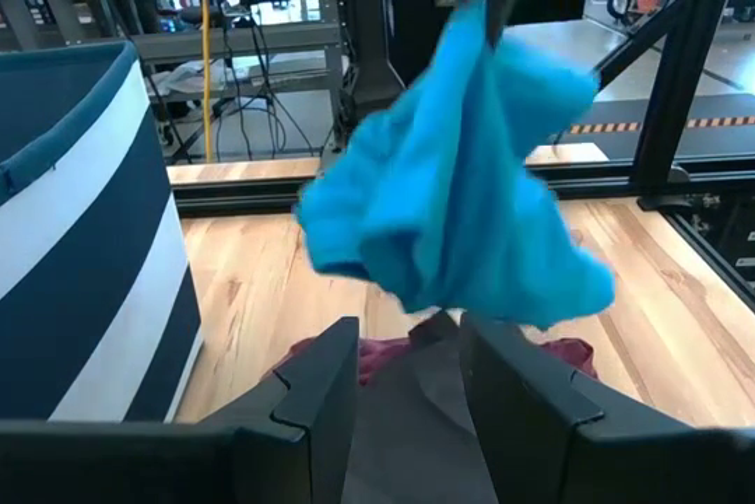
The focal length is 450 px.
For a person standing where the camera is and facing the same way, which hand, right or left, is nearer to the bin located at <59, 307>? left
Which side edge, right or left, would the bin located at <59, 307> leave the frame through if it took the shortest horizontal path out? left
